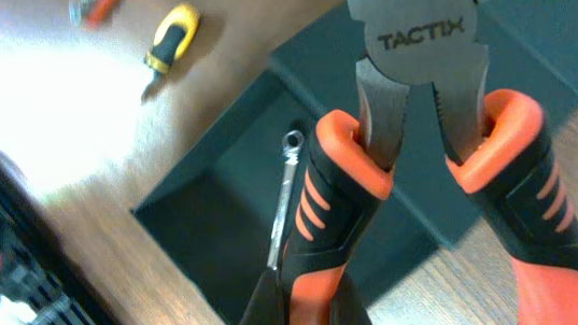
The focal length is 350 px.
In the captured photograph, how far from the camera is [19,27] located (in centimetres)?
44.3

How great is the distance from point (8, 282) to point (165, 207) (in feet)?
0.818

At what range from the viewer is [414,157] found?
0.262m

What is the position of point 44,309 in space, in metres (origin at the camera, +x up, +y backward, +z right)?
(-0.174, -0.425, -0.288)

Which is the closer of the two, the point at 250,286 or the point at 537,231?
the point at 537,231

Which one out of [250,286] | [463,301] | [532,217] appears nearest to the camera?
[532,217]

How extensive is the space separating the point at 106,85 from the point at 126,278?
22.8 cm

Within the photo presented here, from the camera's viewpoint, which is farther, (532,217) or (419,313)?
(419,313)

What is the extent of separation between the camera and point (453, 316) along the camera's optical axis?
0.324m

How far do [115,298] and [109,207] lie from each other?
0.111 metres

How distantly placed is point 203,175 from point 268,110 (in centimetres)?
10.0

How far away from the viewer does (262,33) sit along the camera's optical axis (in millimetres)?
363

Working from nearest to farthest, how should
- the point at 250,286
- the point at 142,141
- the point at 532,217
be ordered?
the point at 532,217, the point at 250,286, the point at 142,141

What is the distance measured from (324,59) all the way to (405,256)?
7.49 inches

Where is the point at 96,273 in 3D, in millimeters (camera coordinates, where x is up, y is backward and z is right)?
(-135, -434, -233)

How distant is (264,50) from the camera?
0.363 m

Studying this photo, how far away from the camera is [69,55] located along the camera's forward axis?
426 millimetres

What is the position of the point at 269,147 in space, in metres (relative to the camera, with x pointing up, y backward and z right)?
(0.015, -0.364, -0.019)

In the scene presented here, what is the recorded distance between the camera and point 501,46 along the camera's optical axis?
297 millimetres

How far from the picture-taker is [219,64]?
377mm

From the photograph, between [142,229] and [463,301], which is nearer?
[463,301]

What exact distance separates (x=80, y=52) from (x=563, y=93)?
1.667 ft

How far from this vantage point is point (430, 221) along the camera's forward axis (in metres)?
0.249
